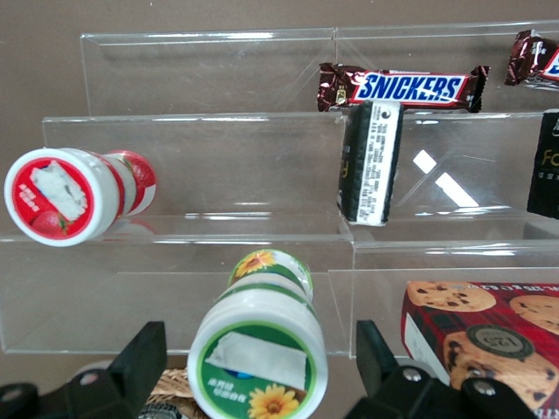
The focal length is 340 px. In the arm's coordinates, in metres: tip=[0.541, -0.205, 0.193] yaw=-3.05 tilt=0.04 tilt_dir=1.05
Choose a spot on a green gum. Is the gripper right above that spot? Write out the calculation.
Green gum: pixel (258, 349)
Spot straight below the gripper: (262, 325)
Offset right in the image ~ 0.001 m
Offset up in the image ~ 0.006 m (measured in the arm's xy plane; from this camera angle, the point appears below the landing spot)
Image right, in the arm's axes = (cos(yaw), sin(yaw)) = (cos(-3.05), sin(-3.05)) = (-0.996, -0.091)
Image up, in the arm's axes = (-sin(yaw), cos(yaw)) = (0.091, -0.996)
Move = offset right * image right + offset up * image up = 0.001 * (-0.996, -0.091) + 0.006 * (0.091, -0.996) = (0.000, -0.006) m
New position = tip + move = (0.541, -0.205) + (0.000, -0.006) = (0.541, -0.211) m
Distance to move = sqrt(0.000**2 + (-0.006)**2) = 0.006 m
Lined up (within 0.02 m)? 0.006 < 0.02, so yes
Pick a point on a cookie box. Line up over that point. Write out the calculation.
Cookie box: pixel (482, 330)
Spot straight below the gripper: (262, 325)
Offset right in the image ~ 0.099 m
Offset up in the image ~ -0.003 m
Image right, in the arm's axes = (cos(yaw), sin(yaw)) = (cos(-3.05), sin(-3.05)) = (-0.996, -0.091)
Image up, in the arm's axes = (-sin(yaw), cos(yaw)) = (0.091, -0.996)
Move = offset right * image right + offset up * image up = 0.099 * (-0.996, -0.091) + (-0.003) * (0.091, -0.996) = (-0.099, -0.006) m
New position = tip + move = (0.541, -0.205) + (-0.099, -0.006) = (0.442, -0.211) m
Distance to move = sqrt((-0.099)**2 + (-0.006)**2) = 0.099 m
Lined up before moving (within 0.02 m)? 0.099 >= 0.02, so no
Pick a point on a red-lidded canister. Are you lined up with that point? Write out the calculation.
Red-lidded canister: pixel (74, 194)
Spot straight below the gripper: (262, 325)
Offset right in the image ~ -0.103 m
Offset up in the image ~ 0.060 m
Image right, in the arm's axes = (cos(yaw), sin(yaw)) = (cos(-3.05), sin(-3.05)) = (-0.996, -0.091)
Image up, in the arm's axes = (-sin(yaw), cos(yaw)) = (0.091, -0.996)
Move = offset right * image right + offset up * image up = -0.103 * (-0.996, -0.091) + 0.060 * (0.091, -0.996) = (0.108, -0.050) m
New position = tip + move = (0.541, -0.205) + (0.108, -0.050) = (0.649, -0.255) m
Distance to move = sqrt(0.108**2 + (-0.050)**2) = 0.119 m
Lined up (within 0.02 m)? 0.119 >= 0.02, so no
